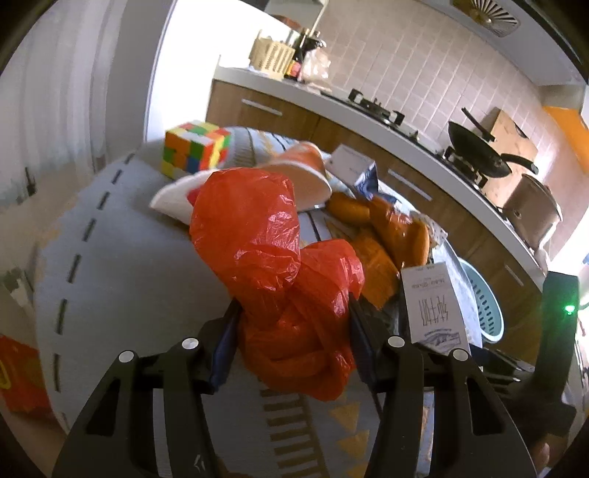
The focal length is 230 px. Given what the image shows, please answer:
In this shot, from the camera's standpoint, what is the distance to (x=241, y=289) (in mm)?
89

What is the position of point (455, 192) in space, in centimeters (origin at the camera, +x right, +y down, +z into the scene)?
(41.7, -13.4, 46.8)

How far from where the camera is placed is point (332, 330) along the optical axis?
3.73 inches

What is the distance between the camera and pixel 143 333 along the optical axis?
0.11 meters

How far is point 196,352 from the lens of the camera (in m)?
0.07

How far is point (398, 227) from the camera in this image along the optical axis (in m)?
0.24

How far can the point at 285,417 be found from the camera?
113 millimetres

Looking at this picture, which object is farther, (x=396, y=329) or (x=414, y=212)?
(x=414, y=212)

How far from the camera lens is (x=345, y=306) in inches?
3.91

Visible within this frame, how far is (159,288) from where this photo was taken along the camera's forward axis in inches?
5.48

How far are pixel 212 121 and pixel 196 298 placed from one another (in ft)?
2.41

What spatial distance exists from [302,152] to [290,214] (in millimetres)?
175

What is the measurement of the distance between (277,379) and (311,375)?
0.02 metres

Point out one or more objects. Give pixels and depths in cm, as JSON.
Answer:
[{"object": "orange paper cup", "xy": [306, 176], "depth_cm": 21.5}, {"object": "colourful puzzle cube", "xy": [196, 149], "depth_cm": 18.9}, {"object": "grey patterned tabletop", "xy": [121, 275], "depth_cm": 12.9}, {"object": "crumpled red plastic bag", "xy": [279, 280], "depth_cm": 9.2}]

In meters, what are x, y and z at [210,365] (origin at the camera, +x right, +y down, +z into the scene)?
(-0.029, 0.042, 0.067)

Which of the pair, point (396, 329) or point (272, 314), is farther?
point (396, 329)

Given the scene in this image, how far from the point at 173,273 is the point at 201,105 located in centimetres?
70.1

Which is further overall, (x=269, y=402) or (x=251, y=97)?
(x=251, y=97)
